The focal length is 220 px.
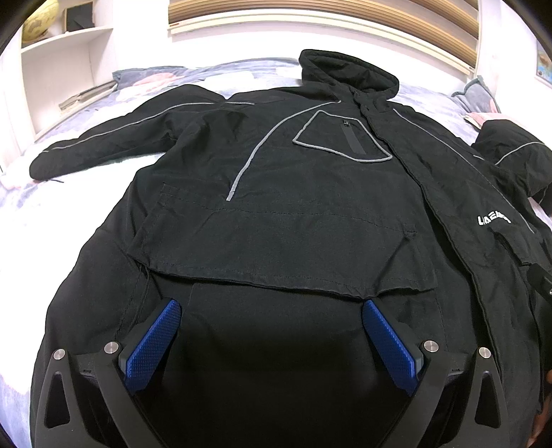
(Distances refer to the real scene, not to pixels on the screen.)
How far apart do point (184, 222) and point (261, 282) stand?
0.063m

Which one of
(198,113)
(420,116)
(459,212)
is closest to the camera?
(459,212)

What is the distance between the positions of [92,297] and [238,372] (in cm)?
9.9

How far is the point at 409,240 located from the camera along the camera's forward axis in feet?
0.460

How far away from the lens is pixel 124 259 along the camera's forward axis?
11.3 centimetres

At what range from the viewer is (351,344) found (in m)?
0.093

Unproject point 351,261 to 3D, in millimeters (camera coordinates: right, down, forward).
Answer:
(45, 22, 125)

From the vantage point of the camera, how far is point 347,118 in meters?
0.304

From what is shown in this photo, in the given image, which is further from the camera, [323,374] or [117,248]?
[117,248]

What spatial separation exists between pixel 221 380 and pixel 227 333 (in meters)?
0.025

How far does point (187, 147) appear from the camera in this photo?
16.7cm

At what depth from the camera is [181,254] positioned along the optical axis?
118mm

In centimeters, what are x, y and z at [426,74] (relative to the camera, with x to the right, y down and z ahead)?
(67.2, -68.2, 63.5)

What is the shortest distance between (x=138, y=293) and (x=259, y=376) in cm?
7.9

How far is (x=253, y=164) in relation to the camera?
186mm

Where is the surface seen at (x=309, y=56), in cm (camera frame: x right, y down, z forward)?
(9.1, -45.3, 45.8)

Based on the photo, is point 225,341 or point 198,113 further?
point 198,113

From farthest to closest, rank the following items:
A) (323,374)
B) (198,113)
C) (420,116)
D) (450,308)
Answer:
(420,116), (198,113), (450,308), (323,374)

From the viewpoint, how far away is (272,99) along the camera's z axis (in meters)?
0.329

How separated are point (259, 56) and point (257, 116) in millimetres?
706

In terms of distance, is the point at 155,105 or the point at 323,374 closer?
the point at 323,374

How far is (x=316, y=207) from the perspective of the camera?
0.500 ft

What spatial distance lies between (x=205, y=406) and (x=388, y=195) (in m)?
0.195
